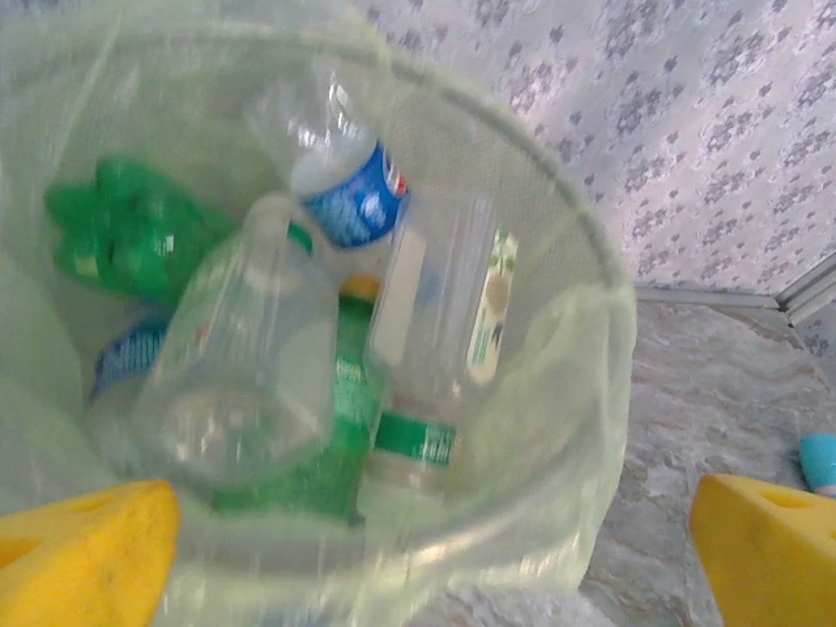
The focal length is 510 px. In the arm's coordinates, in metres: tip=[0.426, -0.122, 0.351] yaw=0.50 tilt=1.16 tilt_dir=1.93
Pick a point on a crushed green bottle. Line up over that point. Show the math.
Crushed green bottle: pixel (124, 235)
Where the gripper would land: (376, 566)
Offset right in the image ≈ -0.109 m
Offset up in the image ≈ 0.132 m
Image right, in the arm's axes = (cos(yaw), sin(yaw)) = (cos(0.50), sin(0.50)) = (0.878, 0.479)
Image up, in the arm's axes = (-sin(yaw), cos(yaw)) = (-0.479, 0.878)
Move = offset right · image right + offset up · image up = -0.109 · (0.878, 0.479) + 0.132 · (-0.479, 0.878) = (-0.159, 0.064) m
Target = tip + move = (0.426, -0.122) + (-0.159, 0.064) = (0.267, -0.058) m
Distance to move = √((-0.159)² + 0.064²) = 0.171 m
Lined up already (within 0.02 m)? 0.171 ≥ 0.02, so no
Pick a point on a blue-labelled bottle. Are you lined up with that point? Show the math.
Blue-labelled bottle: pixel (346, 196)
Where the gripper would land: (376, 566)
Offset right in the image ≈ -0.020 m
Offset up in the image ≈ 0.186 m
Image right, in the arm's axes = (cos(yaw), sin(yaw)) = (cos(0.50), sin(0.50)) = (0.878, 0.479)
Image up, in the arm's axes = (-sin(yaw), cos(yaw)) = (-0.479, 0.878)
Move = offset right · image right + offset up · image up = -0.020 · (0.878, 0.479) + 0.186 · (-0.479, 0.878) = (-0.107, 0.154) m
Target = tip + move = (0.426, -0.122) + (-0.107, 0.154) = (0.319, 0.032) m
Distance to move = √((-0.107)² + 0.154²) = 0.188 m
Lined up (within 0.02 m)? 0.188 ≥ 0.02, so no
